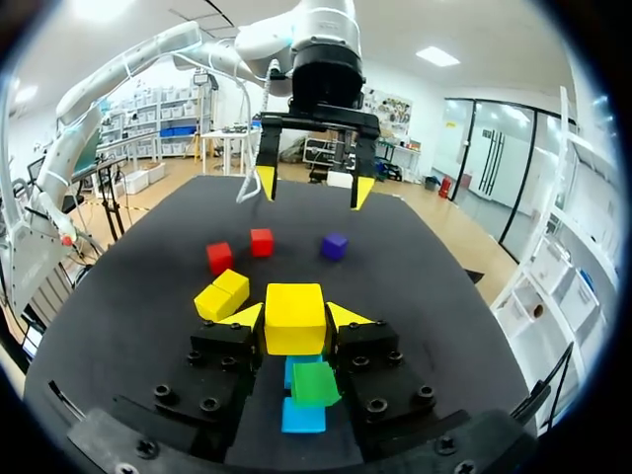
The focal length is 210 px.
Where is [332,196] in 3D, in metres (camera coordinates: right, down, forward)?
(0.083, -0.091, 0.560)

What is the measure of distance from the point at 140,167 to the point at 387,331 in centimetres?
352.3

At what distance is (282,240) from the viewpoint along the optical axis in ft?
1.157

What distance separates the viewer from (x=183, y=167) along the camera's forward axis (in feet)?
10.320

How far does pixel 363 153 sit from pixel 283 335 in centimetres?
19.5

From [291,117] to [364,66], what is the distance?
451.1cm

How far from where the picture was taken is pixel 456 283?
292 millimetres

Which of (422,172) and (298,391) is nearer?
(298,391)

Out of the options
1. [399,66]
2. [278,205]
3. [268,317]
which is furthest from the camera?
[399,66]

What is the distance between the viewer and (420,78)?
3.093m

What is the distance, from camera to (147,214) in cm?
36.6

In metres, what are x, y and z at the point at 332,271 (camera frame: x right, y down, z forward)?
(0.045, 0.061, 0.301)

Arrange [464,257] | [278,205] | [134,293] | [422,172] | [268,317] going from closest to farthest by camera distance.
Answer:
1. [268,317]
2. [134,293]
3. [278,205]
4. [464,257]
5. [422,172]

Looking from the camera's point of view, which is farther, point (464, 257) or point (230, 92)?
point (230, 92)

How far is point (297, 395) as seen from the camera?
0.329 ft

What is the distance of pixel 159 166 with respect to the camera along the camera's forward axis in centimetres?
252.8

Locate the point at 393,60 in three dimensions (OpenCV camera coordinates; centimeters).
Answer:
(187.8, -346.0, 290.8)

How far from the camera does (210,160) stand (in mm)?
3507

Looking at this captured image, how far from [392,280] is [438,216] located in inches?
119.76

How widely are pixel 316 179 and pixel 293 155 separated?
1010 millimetres

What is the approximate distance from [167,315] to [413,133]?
4947mm

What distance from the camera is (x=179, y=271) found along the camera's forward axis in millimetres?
254
